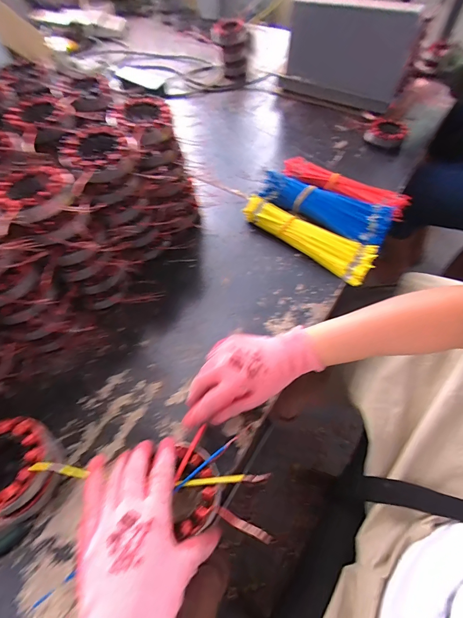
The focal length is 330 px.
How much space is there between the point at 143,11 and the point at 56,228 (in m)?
1.362

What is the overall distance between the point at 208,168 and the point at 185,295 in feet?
1.013

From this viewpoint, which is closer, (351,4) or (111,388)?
(111,388)

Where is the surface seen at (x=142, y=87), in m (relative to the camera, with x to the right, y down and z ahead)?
(-0.231, -0.572, 0.842)

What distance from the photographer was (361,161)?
707mm

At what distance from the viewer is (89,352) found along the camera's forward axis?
1.480ft

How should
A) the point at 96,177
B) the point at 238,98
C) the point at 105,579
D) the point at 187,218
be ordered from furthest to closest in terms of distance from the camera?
1. the point at 238,98
2. the point at 187,218
3. the point at 96,177
4. the point at 105,579

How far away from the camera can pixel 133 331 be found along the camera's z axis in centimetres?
47.4

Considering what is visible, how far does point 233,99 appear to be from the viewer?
88.2 centimetres

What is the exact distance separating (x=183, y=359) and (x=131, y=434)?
0.113 meters

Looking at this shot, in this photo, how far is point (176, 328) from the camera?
47.8 centimetres

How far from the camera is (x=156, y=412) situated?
40.6cm

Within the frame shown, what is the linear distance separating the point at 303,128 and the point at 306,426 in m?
0.776

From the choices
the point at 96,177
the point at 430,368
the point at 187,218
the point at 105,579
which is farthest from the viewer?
the point at 187,218

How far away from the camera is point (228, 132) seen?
30.71 inches

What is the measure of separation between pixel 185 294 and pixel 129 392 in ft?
0.557

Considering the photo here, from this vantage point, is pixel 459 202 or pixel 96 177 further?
pixel 459 202

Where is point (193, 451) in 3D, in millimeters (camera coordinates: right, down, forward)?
(-40, 152, 347)

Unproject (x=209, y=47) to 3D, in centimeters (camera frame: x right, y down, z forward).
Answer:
(-6.7, -78.5, 97.9)

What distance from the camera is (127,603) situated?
224 millimetres

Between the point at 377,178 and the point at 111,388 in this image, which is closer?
the point at 111,388

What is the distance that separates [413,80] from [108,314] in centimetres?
86.7

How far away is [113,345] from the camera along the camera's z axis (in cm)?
45.9
